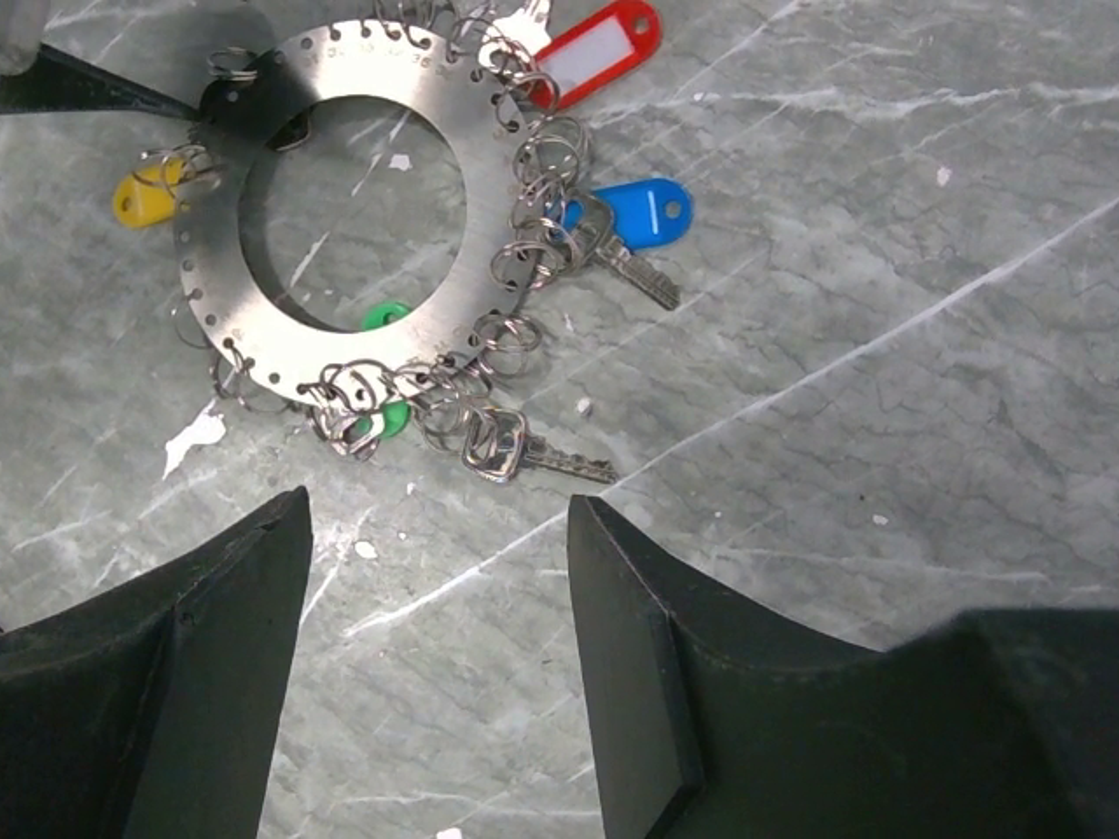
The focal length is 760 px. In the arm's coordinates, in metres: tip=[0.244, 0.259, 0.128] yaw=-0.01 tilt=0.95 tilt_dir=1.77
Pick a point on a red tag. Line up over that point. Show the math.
Red tag: pixel (612, 42)
Where the gripper would land: (549, 486)
Offset right in the image ≈ 0.023 m
Offset up in the image ≈ 0.150 m
Image right, in the arm's axes = (cos(yaw), sin(yaw)) = (cos(-0.01), sin(-0.01)) = (1.000, -0.010)
Image up, in the arm's axes = (-sin(yaw), cos(yaw)) = (0.010, 1.000)
Move = offset right * image right + offset up * image up = 0.023 * (1.000, -0.010) + 0.150 * (0.010, 1.000) = (0.025, 0.150) m
New position = tip + move = (0.244, 0.259) + (0.025, 0.150) = (0.269, 0.409) m
Length of the move = sqrt(0.025^2 + 0.150^2) = 0.152 m
Lined up before moving (within 0.02 m)? 0.152 >= 0.02, so no
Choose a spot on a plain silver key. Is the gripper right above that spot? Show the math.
Plain silver key: pixel (602, 245)
Where the gripper would land: (549, 486)
Offset right in the image ≈ 0.019 m
Offset up in the image ≈ 0.081 m
Image right, in the arm's axes = (cos(yaw), sin(yaw)) = (cos(-0.01), sin(-0.01)) = (1.000, -0.010)
Image up, in the arm's axes = (-sin(yaw), cos(yaw)) = (0.010, 1.000)
Move = offset right * image right + offset up * image up = 0.019 * (1.000, -0.010) + 0.081 * (0.010, 1.000) = (0.020, 0.081) m
New position = tip + move = (0.244, 0.259) + (0.020, 0.081) = (0.264, 0.340) m
Length of the move = sqrt(0.020^2 + 0.081^2) = 0.083 m
Lined up (within 0.02 m)? 0.083 >= 0.02, so no
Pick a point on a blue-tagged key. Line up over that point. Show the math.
Blue-tagged key: pixel (649, 201)
Where the gripper would land: (549, 486)
Offset right in the image ≈ 0.035 m
Offset up in the image ≈ 0.094 m
Image right, in the arm's axes = (cos(yaw), sin(yaw)) = (cos(-0.01), sin(-0.01)) = (1.000, -0.010)
Image up, in the arm's axes = (-sin(yaw), cos(yaw)) = (0.010, 1.000)
Move = offset right * image right + offset up * image up = 0.035 * (1.000, -0.010) + 0.094 * (0.010, 1.000) = (0.036, 0.094) m
New position = tip + move = (0.244, 0.259) + (0.036, 0.094) = (0.280, 0.353) m
Length of the move = sqrt(0.036^2 + 0.094^2) = 0.101 m
Lined up before moving (within 0.02 m)? 0.101 >= 0.02, so no
